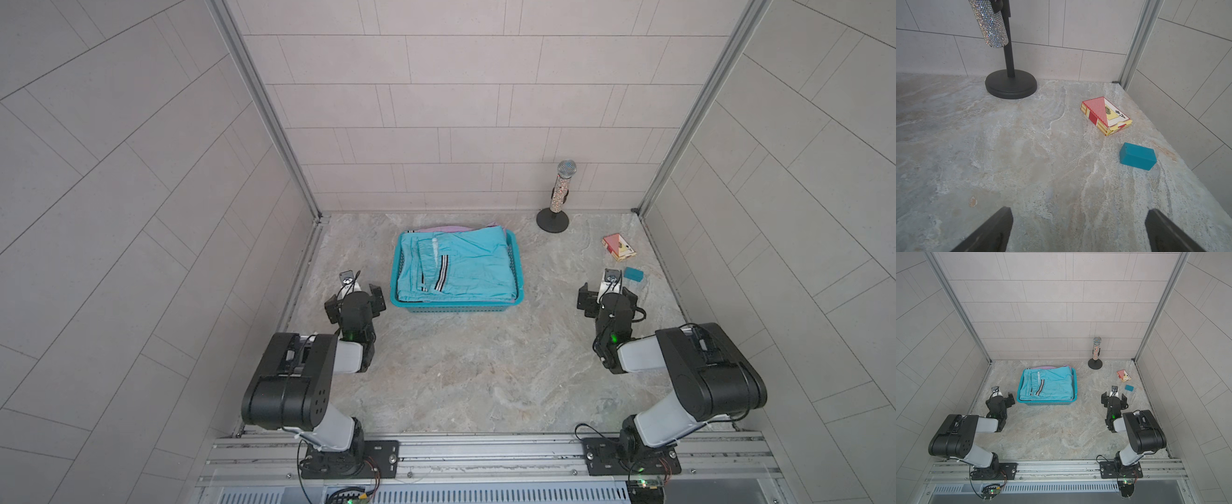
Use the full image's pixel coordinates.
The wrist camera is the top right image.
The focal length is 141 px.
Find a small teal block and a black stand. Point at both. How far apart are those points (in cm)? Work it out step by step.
Small teal block: pixel (1137, 156), depth ~ 23.4 cm
Black stand: pixel (1010, 83), depth ~ 33.9 cm
Offset across the image ~ 30.0 cm
Depth offset = 33.9 - 23.4 = 10.5 cm
Straight-line distance = sqrt(offset across the image**2 + depth offset**2) = sqrt(30.0**2 + 10.5**2) = 31.8 cm
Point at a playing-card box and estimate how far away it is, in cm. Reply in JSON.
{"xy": [1105, 115], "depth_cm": 30.9}
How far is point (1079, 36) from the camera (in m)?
0.391
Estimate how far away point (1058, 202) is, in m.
0.186
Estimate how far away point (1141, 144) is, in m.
0.293
